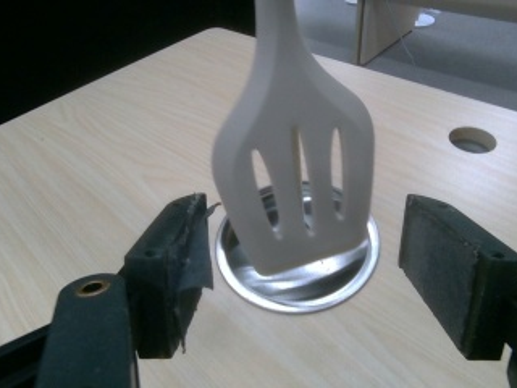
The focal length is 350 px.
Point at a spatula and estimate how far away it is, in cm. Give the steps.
Pixel: (294, 109)
Edges: (217, 137), (372, 137)
Span in the image = 372 − 217 = 155 px
Real span ≈ 7.0 cm
Depth = focal length × real span ÷ span in the image = 350 × 7.0 ÷ 155 = 15.8 cm
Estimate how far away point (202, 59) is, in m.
0.61
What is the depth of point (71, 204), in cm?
38.8
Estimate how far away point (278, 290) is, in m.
0.29
